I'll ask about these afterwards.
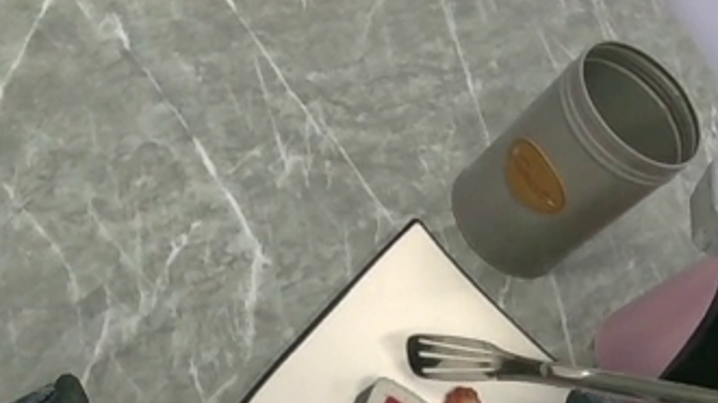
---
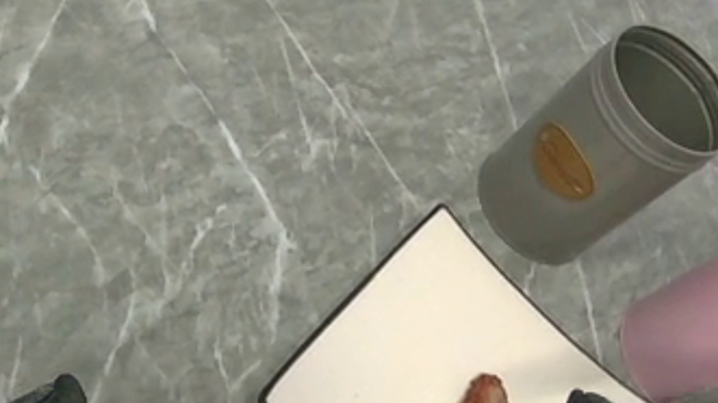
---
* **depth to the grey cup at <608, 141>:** 0.544 meters
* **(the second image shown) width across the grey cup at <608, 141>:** 0.097 meters
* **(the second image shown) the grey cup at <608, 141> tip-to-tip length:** 0.185 meters
